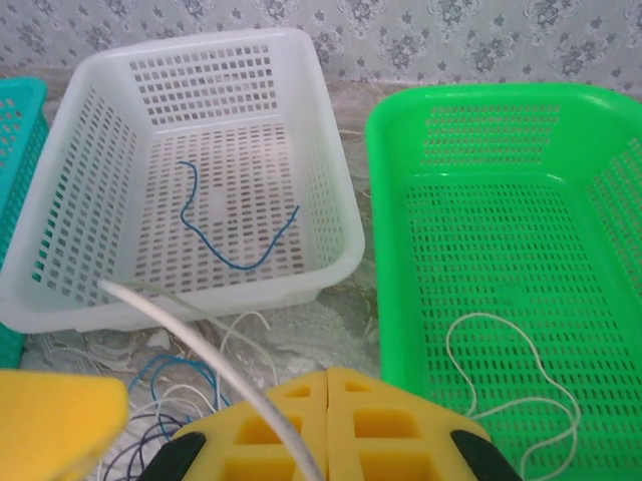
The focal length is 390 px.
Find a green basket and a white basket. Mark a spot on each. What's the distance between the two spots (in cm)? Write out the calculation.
Green basket: at (507, 185), depth ~ 43.5 cm
White basket: at (233, 102), depth ~ 50.0 cm
Offset across the image ~ 34.1 cm
Depth offset = 50.0 - 43.5 = 6.5 cm
Total distance = sqrt(offset across the image**2 + depth offset**2) = sqrt(34.1**2 + 6.5**2) = 34.7 cm
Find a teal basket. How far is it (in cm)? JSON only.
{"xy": [23, 124], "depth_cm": 37.5}
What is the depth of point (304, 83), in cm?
43.1
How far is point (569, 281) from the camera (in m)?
0.365
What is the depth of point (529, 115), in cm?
39.7
